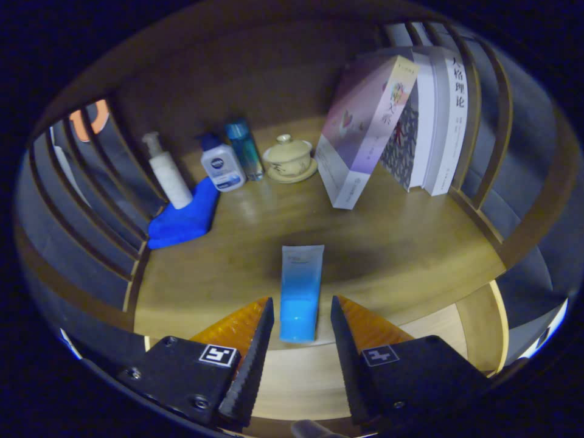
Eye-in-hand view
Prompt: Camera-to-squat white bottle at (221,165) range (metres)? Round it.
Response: 0.31

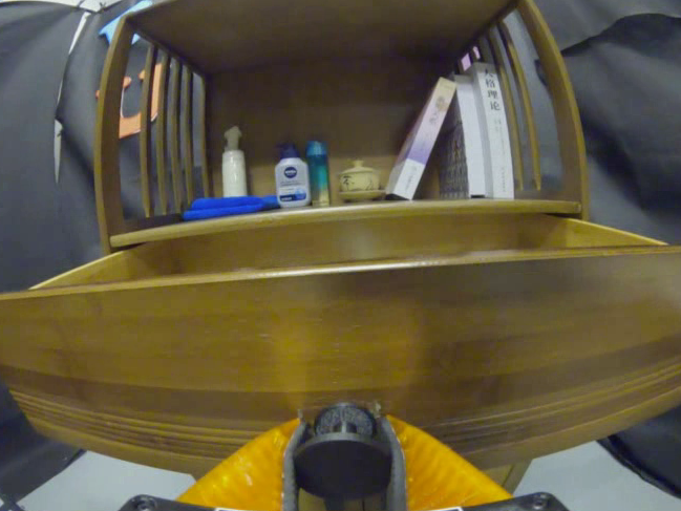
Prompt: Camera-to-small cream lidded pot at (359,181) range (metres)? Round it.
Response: 0.57

